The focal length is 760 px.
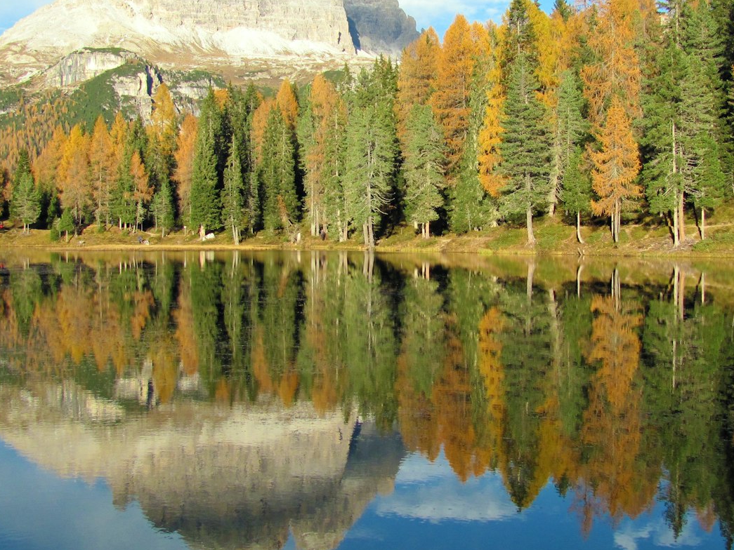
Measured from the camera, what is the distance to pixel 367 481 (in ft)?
42.2

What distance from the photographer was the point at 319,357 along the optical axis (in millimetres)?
22513

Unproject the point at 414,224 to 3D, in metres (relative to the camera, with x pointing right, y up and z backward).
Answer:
(4.87, 5.17, -76.45)

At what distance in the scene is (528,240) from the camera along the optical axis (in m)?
65.7

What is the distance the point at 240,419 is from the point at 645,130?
179 feet

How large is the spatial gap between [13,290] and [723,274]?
41040 millimetres

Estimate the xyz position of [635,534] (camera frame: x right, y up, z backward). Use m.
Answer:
(3.71, -3.59, -10.53)

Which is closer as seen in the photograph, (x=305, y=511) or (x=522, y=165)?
(x=305, y=511)

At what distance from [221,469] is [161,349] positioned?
11538mm

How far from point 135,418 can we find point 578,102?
5618 centimetres

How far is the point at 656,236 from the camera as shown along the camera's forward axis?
6074cm

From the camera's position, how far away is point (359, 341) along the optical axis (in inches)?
994

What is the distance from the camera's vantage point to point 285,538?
1075 centimetres

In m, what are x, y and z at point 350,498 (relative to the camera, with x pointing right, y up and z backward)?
(-0.24, -3.53, -12.21)

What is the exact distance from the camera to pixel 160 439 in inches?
586

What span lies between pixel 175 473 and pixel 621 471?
7.43 m

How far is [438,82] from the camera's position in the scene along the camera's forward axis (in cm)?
7709

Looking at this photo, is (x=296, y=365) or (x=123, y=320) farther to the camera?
(x=123, y=320)

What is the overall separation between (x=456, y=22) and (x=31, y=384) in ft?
221

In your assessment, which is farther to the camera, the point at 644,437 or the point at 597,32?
the point at 597,32

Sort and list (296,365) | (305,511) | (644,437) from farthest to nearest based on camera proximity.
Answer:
(296,365), (644,437), (305,511)

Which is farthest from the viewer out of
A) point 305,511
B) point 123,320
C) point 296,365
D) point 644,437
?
point 123,320

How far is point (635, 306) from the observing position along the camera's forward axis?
31.1m
